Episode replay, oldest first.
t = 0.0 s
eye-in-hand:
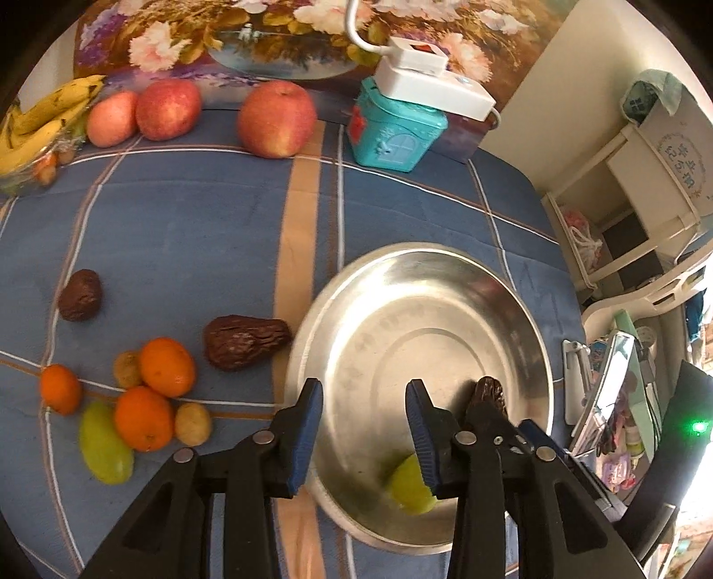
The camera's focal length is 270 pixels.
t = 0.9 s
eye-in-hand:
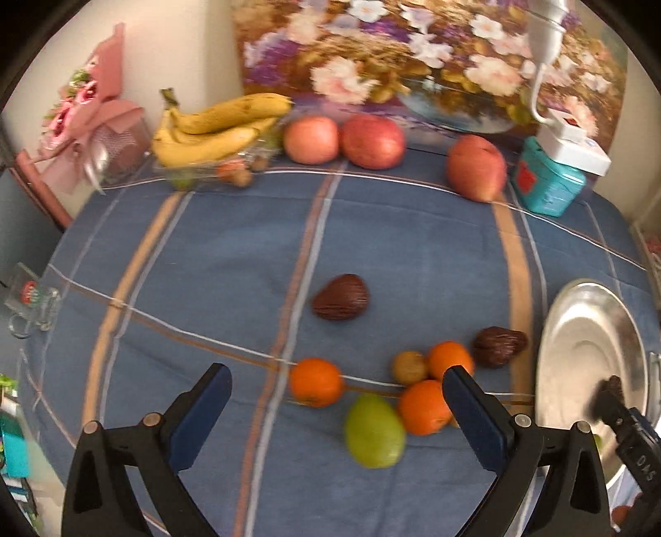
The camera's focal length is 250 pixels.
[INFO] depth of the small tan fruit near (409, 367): 16.6 cm.
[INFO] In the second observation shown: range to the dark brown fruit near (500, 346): 15.8 cm.
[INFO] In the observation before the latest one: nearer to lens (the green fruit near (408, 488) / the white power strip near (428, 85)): The green fruit.
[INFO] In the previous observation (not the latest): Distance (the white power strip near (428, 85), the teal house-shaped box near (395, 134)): 6.1 cm.
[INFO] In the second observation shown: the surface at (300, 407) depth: 17.4 cm.
